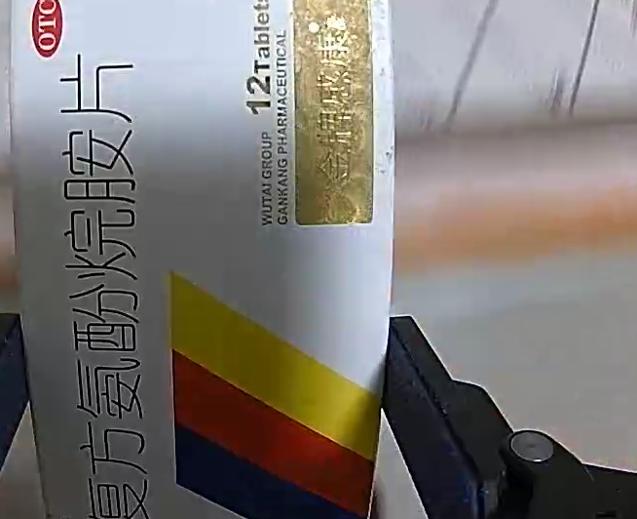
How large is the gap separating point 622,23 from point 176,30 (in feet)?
0.937

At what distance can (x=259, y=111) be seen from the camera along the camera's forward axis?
0.103m

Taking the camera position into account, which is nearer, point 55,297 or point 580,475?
point 580,475

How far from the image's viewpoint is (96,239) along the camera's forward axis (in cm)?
10.1

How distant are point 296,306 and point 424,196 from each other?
0.171m

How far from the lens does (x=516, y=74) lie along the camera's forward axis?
10.96 inches

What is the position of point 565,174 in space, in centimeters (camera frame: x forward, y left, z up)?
(27.2, -12.0, 3.7)

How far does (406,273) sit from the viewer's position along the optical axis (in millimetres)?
263

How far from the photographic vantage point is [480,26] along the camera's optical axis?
0.281m

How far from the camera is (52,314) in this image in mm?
101

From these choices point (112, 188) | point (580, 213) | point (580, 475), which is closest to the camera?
point (580, 475)

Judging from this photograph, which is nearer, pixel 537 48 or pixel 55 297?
pixel 55 297

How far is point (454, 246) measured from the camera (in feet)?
0.870

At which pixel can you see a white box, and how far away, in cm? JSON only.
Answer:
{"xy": [209, 267], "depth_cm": 10.5}

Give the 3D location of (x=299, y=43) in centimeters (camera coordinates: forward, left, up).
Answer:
(10.2, 0.3, 3.8)

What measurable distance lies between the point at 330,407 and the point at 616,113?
245 mm

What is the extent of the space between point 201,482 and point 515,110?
0.232 metres

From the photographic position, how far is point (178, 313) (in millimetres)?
105
